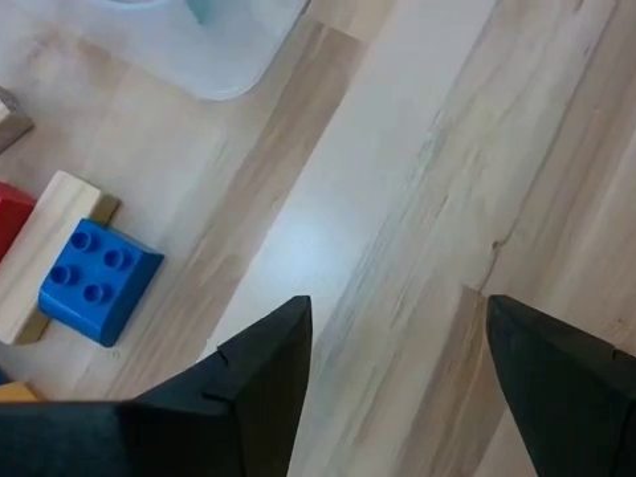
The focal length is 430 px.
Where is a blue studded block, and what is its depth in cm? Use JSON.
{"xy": [104, 270], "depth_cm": 18.0}
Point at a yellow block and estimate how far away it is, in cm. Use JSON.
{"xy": [5, 390], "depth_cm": 17.9}
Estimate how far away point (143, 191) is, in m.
0.203
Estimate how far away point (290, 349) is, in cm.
8.4
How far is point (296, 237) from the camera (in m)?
0.199
